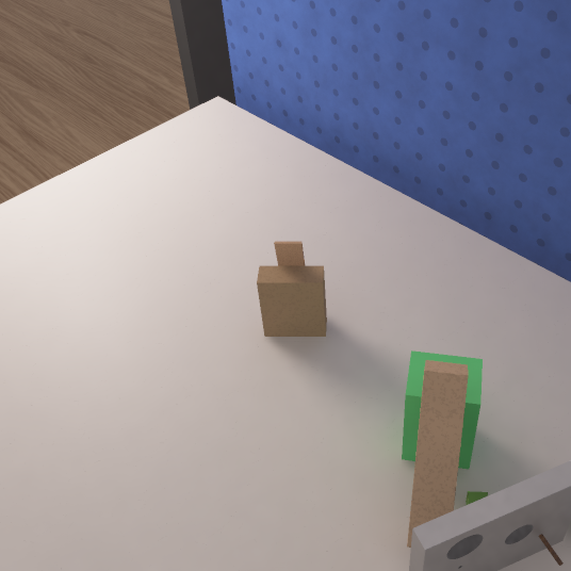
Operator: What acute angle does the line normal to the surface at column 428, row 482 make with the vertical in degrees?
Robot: ~55 degrees
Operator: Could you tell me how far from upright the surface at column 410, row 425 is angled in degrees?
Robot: ~0 degrees
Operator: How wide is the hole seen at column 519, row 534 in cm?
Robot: ~4 cm
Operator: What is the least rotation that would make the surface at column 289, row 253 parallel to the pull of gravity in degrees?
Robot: ~14 degrees
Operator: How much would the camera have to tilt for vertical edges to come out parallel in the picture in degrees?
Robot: ~44 degrees
